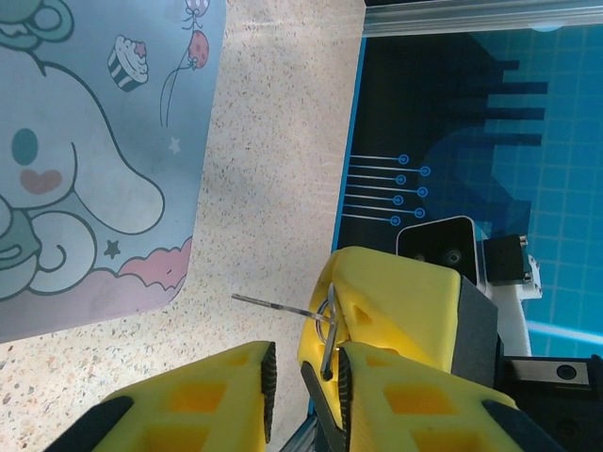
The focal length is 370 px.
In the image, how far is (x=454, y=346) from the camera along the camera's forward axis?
3.78 inches

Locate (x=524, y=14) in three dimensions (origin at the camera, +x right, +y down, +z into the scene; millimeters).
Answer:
(360, -341, 586)

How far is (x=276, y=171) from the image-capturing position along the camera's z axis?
1.251 feet

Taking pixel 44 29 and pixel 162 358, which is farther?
pixel 162 358

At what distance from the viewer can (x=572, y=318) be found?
1.777 ft

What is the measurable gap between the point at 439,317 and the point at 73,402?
0.19 m

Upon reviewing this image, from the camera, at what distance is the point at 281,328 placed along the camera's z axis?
44.4cm

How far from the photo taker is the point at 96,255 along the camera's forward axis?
0.341 feet

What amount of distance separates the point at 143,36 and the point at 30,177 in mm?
54

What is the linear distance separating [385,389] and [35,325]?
0.279 ft

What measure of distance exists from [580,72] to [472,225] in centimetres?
57.9

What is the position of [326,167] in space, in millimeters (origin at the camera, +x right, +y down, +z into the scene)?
(36, -84, 532)

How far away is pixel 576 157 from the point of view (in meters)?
0.56

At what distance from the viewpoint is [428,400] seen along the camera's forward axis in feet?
0.23

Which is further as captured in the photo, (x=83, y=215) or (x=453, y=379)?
(x=83, y=215)

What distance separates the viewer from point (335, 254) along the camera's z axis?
0.354 feet
